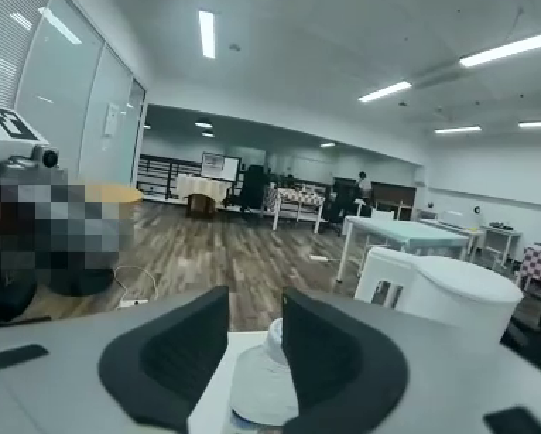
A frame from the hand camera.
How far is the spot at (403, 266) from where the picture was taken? About 0.8 ft
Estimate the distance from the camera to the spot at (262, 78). About 13.5 ft
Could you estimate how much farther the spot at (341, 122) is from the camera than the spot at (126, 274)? About 10.2 ft
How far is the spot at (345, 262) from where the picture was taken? About 8.0 ft
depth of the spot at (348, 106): About 15.5 ft
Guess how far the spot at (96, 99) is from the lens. About 6.3 ft
